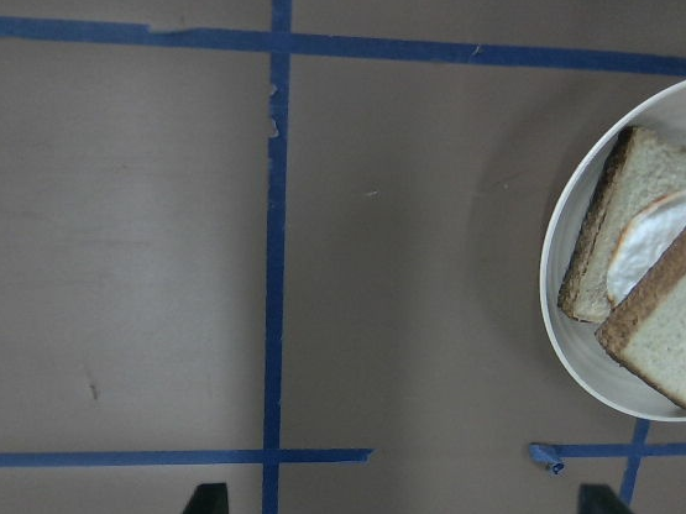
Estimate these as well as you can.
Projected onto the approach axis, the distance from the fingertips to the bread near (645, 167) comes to 0.155 meters.
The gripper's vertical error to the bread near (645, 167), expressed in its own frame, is 0.107 meters up.
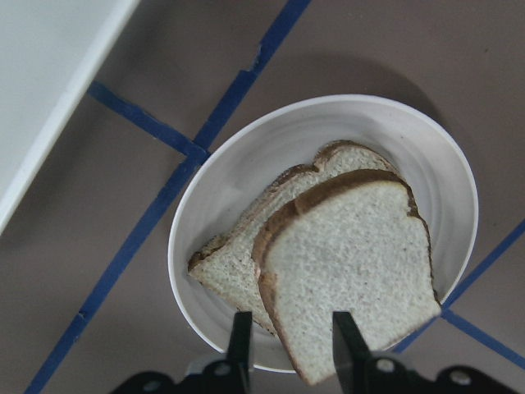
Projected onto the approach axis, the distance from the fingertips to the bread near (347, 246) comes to 0.057 meters.
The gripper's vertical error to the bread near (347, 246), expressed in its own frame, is 0.024 meters up.
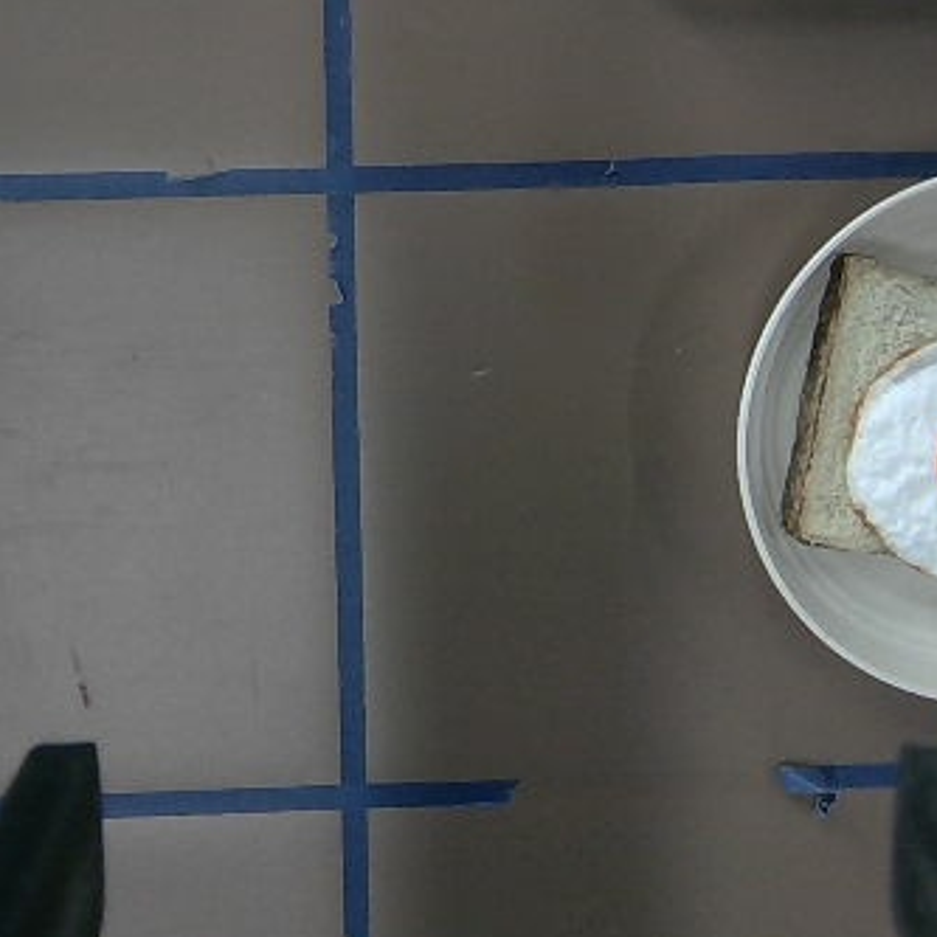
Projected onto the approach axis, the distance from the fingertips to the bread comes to 0.317 meters.
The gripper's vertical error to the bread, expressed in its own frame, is 0.021 meters up.
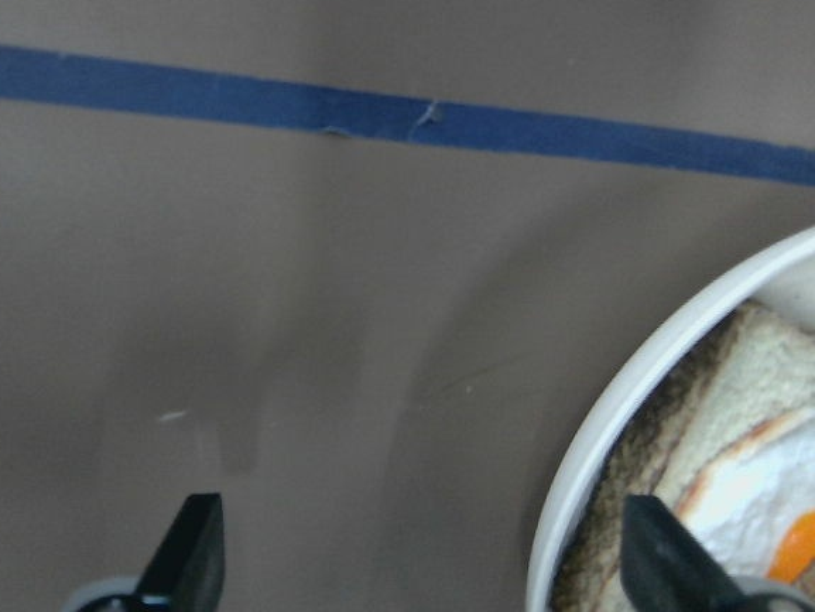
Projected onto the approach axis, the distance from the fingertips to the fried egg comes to 0.016 meters.
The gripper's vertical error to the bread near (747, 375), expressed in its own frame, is 0.030 meters up.
